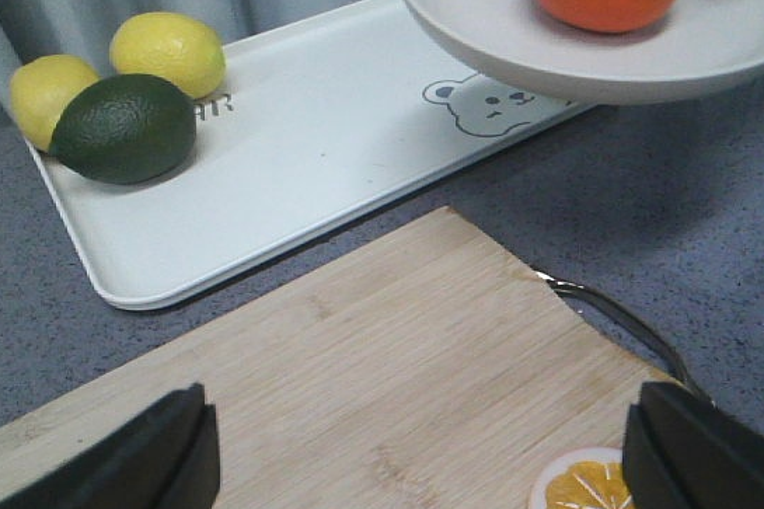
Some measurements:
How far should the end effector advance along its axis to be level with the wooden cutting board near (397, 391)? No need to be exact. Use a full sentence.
To be level with the wooden cutting board near (397, 391), the gripper must still advance 16 centimetres.

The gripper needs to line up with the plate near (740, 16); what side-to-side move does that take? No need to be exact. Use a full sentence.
In the left-right direction, the plate near (740, 16) is displaced from the claw by 16 centimetres right.

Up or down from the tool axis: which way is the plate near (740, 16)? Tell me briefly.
Go up.

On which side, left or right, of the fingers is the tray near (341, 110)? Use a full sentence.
For alignment with the tray near (341, 110), the direction of travel is left.

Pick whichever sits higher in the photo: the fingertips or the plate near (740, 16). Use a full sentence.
The plate near (740, 16) is higher in the photo.

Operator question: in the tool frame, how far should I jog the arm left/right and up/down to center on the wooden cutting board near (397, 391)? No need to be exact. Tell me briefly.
Shift 1 centimetre left and 8 centimetres down.

